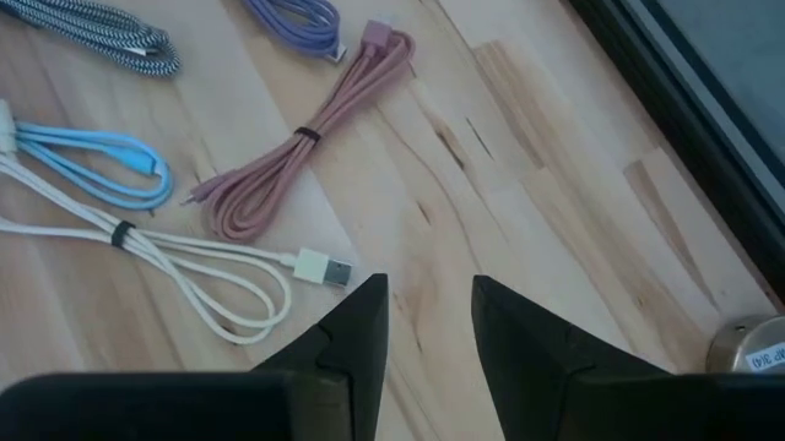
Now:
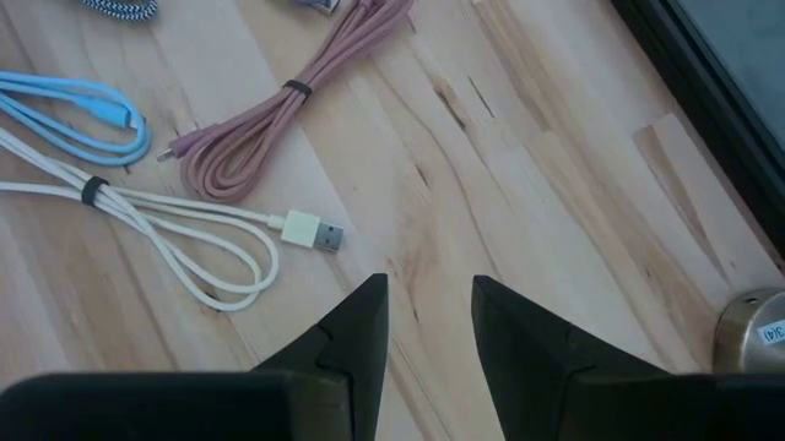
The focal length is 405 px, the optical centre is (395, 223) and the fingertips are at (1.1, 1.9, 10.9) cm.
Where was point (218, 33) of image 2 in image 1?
[235, 85]
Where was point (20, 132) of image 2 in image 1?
[56, 181]
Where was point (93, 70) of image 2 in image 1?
[122, 123]
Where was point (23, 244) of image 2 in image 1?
[58, 284]
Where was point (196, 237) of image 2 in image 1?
[215, 276]
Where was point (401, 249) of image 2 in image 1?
[405, 283]
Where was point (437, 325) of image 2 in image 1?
[439, 354]
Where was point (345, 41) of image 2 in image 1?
[352, 89]
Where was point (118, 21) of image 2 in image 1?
[145, 77]
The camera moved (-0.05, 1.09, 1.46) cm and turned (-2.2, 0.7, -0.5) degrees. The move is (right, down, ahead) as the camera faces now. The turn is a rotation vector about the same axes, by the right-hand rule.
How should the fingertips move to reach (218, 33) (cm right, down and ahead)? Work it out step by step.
Match in image 1: (235, 85)
Lens distortion: small
Corrected for the turn = (235, 85) rotated by (2.2, -0.7, 0.5) degrees = (228, 65)
Parallax in y = 65 − 33 = 32 px
Pixels from centre = 65 − 223 = -158 px
Depth = (focal length × move down − pixels from centre × move ahead) ÷ parallax = (405 × 1.09 − (-158) × 1.46) ÷ 32 = (441.45 − (-230.68)) ÷ 32 = 672.13 ÷ 32 = 21.0 cm
Right of the camera = (x − centre x) × depth ÷ focal length = (218 − 395) × 21.0 ÷ 405 = -9.2 cm
Down from the camera = (y − centre y) × depth ÷ focal length = (33 − 223) × 21.0 ÷ 405 = -9.9 cm
From the fingertips = (right, down, depth) − fingertips = (-9.2, -9.9, 21.0) − (1.1, 1.9, 10.9) = (-10.3, -11.8, 10.1) cm
Is that point where the fingertips would close? no
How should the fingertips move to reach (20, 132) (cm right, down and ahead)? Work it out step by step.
Match in image 1: (56, 181)
Lens distortion: small
Corrected for the turn = (56, 181) rotated by (2.2, -0.7, 0.5) degrees = (46, 162)
Parallax in y = 162 − 132 = 30 px
Pixels from centre = 162 − 223 = -61 px
Depth = (focal length × move down − pixels from centre × move ahead) ÷ parallax = (405 × 1.09 − (-61) × 1.46) ÷ 30 = (441.45 − (-89.06)) ÷ 30 = 530.51 ÷ 30 = 17.7 cm
Right of the camera = (x − centre x) × depth ÷ focal length = (20 − 395) × 17.7 ÷ 405 = -16.4 cm
Down from the camera = (y − centre y) × depth ÷ focal length = (132 − 223) × 17.7 ÷ 405 = -4.0 cm
From the fingertips = (right, down, depth) − fingertips = (-16.4, -4.0, 17.7) − (1.1, 1.9, 10.9) = (-17.5, -5.9, 6.8) cm
Is that point where the fingertips would close? no
